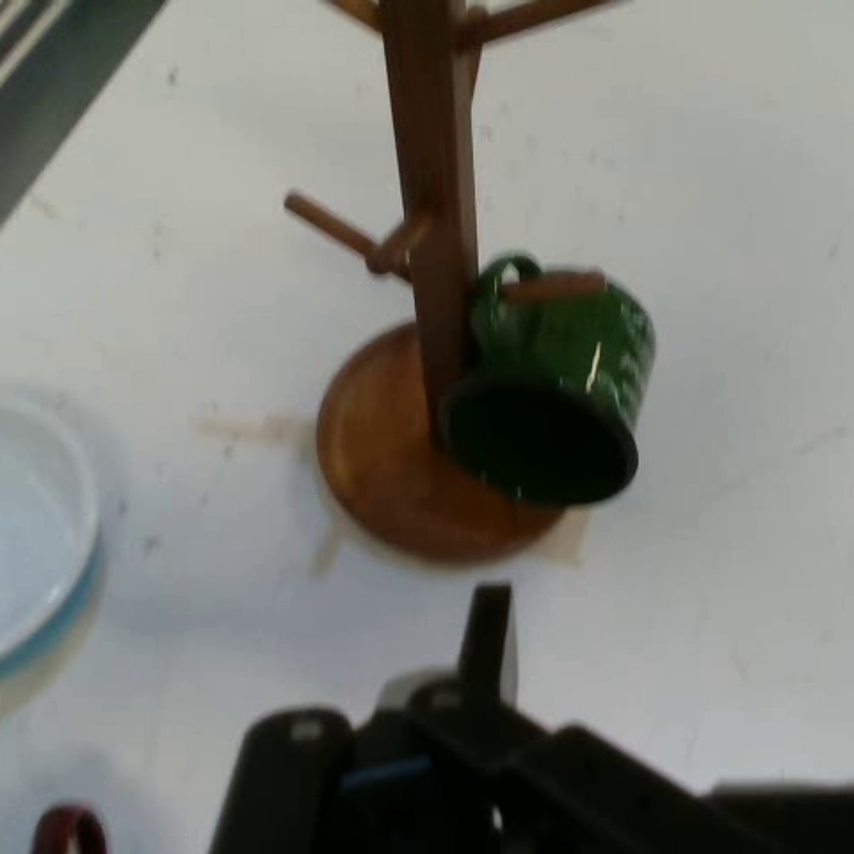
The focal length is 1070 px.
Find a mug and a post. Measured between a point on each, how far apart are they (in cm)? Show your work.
Mug: pixel (539, 422), depth: about 48.9 cm
Post: pixel (427, 72), depth: about 34.7 cm
Gap in the image plane: about 11.7 cm
Depth gap = 48.9 - 34.7 = 14.2 cm
Straight-line distance = sqrt(gap in the image plane^2 + depth gap^2) = sqrt(11.7^2 + 14.2^2) = 18.4 cm
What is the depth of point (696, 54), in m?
0.74
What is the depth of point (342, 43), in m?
0.74
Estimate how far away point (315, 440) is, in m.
0.58
